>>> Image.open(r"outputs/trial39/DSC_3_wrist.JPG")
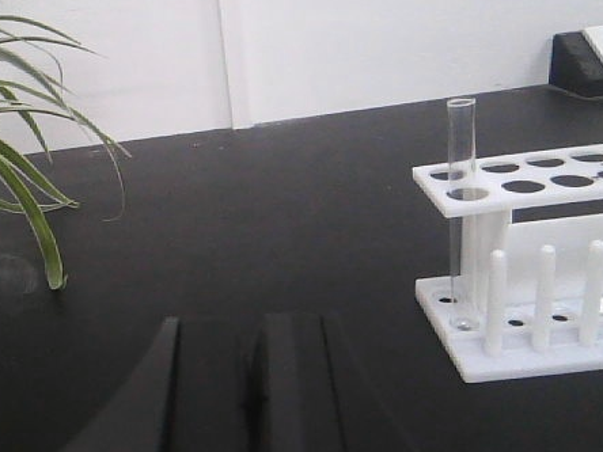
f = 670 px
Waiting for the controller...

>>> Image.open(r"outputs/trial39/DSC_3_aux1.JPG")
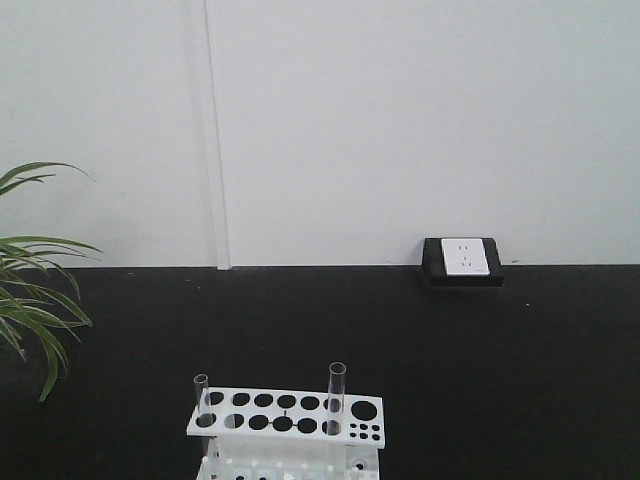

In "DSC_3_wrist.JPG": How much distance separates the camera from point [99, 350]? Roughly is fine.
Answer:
Around 17 in.
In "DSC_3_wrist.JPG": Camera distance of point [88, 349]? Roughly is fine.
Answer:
Around 17 in.
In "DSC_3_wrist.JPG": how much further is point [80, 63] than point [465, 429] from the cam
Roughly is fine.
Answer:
Around 18 in.
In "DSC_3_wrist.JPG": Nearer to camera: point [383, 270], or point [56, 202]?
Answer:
Point [383, 270].
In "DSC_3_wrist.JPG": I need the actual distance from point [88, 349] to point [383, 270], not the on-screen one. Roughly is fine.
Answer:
Around 9 in.
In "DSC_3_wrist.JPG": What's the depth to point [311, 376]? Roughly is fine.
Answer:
Around 4 in.
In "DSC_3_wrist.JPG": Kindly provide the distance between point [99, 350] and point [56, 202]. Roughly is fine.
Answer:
Around 11 in.
